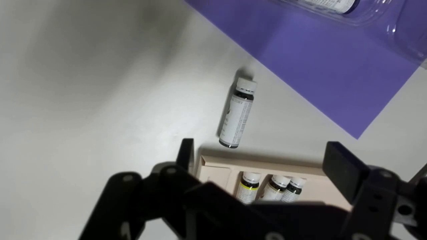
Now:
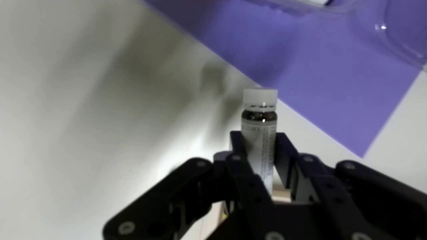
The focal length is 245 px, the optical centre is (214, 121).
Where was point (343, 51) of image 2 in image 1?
[354, 50]
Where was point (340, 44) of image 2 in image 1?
[352, 44]
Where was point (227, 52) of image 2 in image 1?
[254, 51]
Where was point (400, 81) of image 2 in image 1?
[399, 77]
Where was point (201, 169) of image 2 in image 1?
on the gripper
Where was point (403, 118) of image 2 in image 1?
[395, 107]
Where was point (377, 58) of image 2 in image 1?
[383, 56]
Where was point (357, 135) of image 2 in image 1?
[355, 121]
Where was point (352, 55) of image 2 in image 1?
[362, 53]
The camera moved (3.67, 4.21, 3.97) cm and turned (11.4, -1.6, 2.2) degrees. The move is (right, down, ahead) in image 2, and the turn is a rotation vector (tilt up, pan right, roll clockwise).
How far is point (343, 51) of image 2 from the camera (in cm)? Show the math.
In image 1: (354, 50)
Lens distortion: small
Corrected for the turn = (354, 50) rotated by (-11.4, 1.6, -2.2) degrees = (356, 95)
Shift in y = 95 - 51 = 44 px
Pixels from centre = 95 - 121 = -26 px
Depth = (focal length * move down - pixels from centre * move ahead) / shift = (245 * 4.21 - (-26) * 3.97) / 44 = (1031.45 - (-103.22)) / 44 = 1134.67 / 44 = 25.8 cm
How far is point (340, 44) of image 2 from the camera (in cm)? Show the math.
In image 1: (352, 44)
Lens distortion: small
Corrected for the turn = (352, 44) rotated by (-11.4, 1.6, -2.2) degrees = (353, 89)
Shift in y = 89 - 44 = 45 px
Pixels from centre = 89 - 121 = -32 px
Depth = (focal length * move down - pixels from centre * move ahead) / shift = (245 * 4.21 - (-32) * 3.97) / 45 = (1031.45 - (-127.04)) / 45 = 1158.49 / 45 = 25.7 cm
